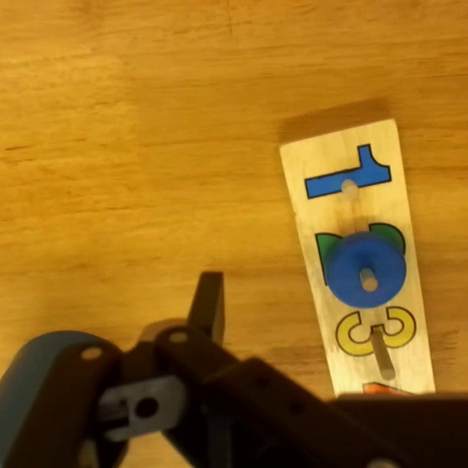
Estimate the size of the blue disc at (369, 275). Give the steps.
Real span ≈ 3.8 cm
Endpoints: (338, 244), (392, 298)
Span in pixels = √((392 - 338)² + (298 - 244)²) = 76 px
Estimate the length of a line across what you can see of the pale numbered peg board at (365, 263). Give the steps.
Real span ≈ 5.6 cm
Endpoints: (307, 274), (416, 254)
Span in pixels = √((416 - 307)² + (274 - 254)²) = 111 px
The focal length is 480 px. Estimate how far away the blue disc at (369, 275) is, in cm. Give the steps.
Depth = focal length × real span / span in pixels = 480 × 3.8 / 76 = 24.0 cm
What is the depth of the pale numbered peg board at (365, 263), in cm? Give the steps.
Depth = focal length × real span / span in pixels = 480 × 5.6 / 111 = 24.2 cm
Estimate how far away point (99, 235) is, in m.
0.250
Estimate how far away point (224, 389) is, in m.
0.089
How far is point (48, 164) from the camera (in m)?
0.238
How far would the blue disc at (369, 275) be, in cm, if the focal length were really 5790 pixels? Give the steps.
Depth = focal length × real span / span in pixels = 5790 × 3.8 / 76 = 289.5 cm
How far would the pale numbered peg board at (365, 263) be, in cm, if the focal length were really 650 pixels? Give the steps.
Depth = focal length × real span / span in pixels = 650 × 5.6 / 111 = 32.8 cm
